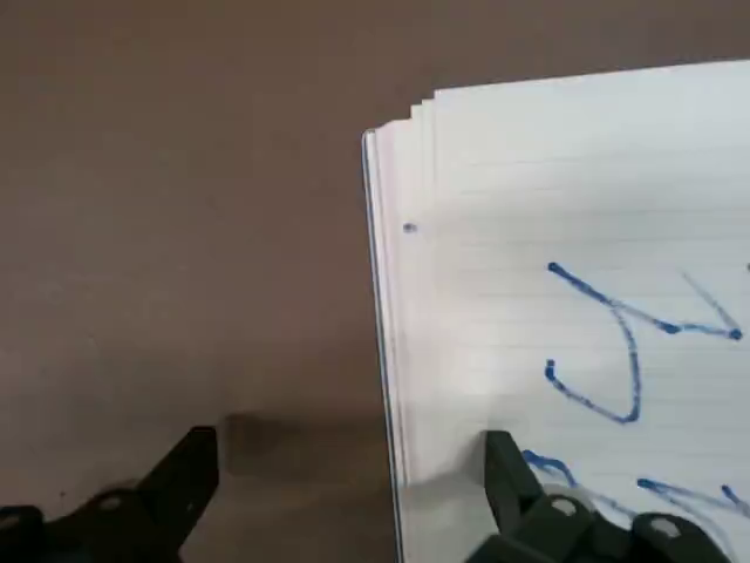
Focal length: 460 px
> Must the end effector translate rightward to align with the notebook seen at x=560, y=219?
Yes
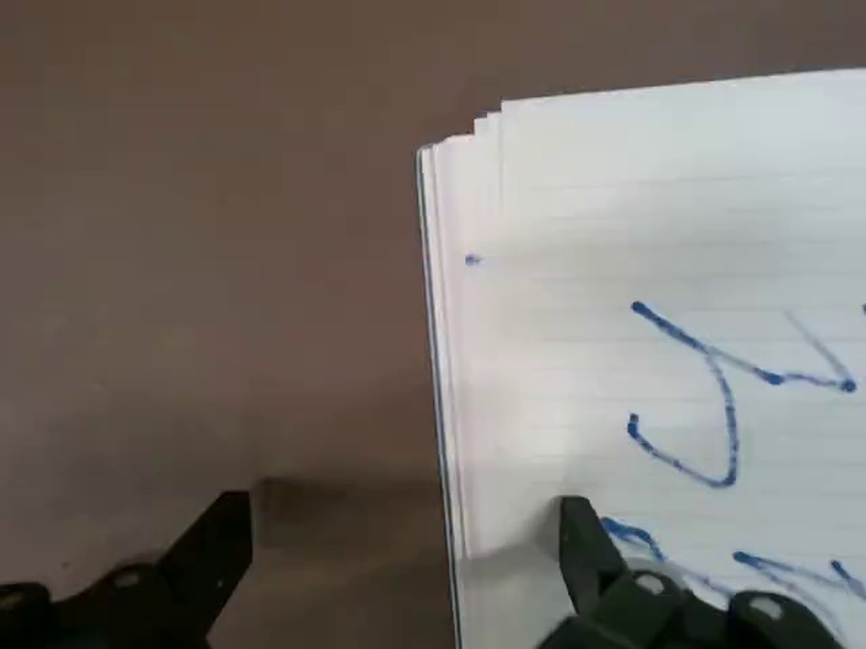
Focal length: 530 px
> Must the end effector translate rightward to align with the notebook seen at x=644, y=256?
Yes
